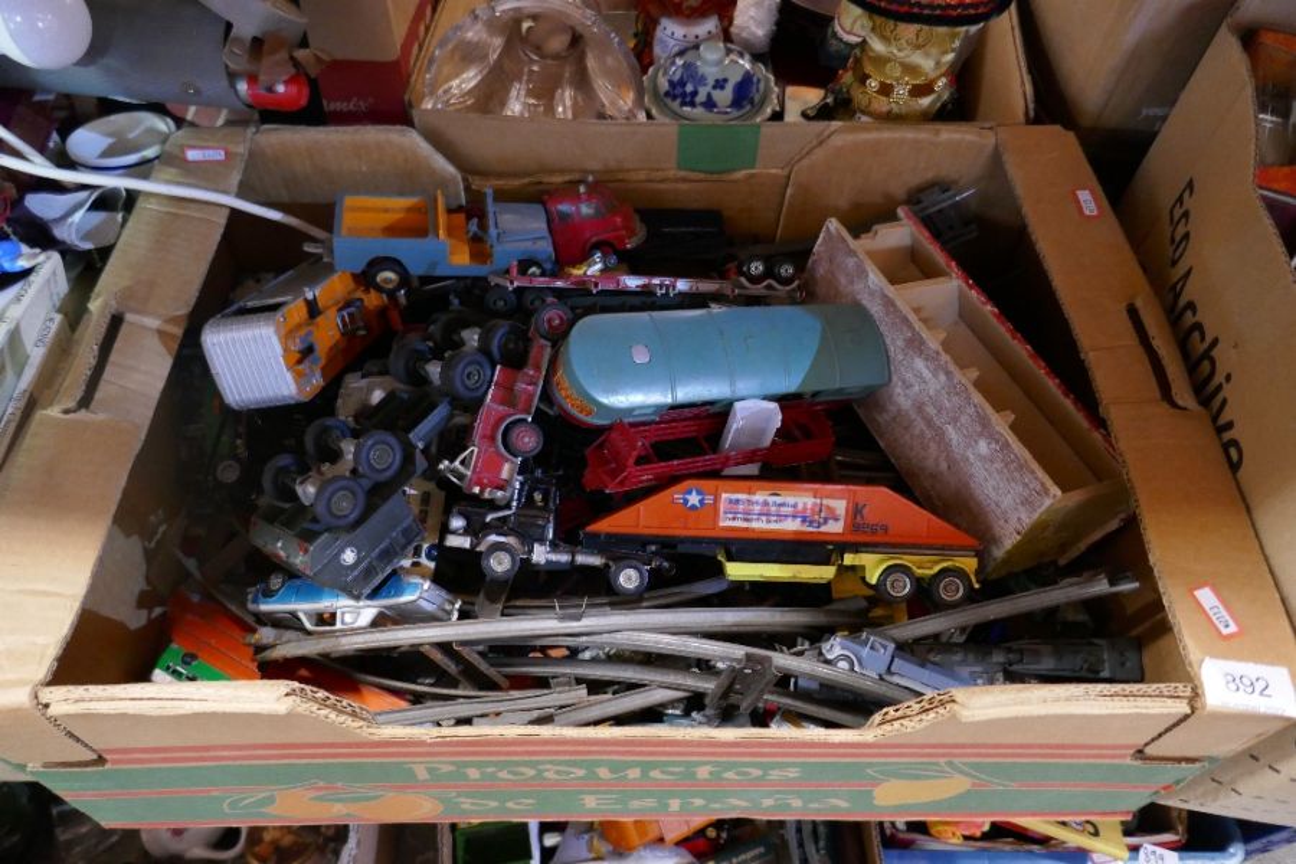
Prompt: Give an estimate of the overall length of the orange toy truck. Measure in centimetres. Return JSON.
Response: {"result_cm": 18.2}

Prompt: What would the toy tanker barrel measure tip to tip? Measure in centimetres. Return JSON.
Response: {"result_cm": 15.9}

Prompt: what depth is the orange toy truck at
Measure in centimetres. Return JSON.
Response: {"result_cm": 66.6}

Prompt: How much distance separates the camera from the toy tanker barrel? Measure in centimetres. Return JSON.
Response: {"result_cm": 66.5}

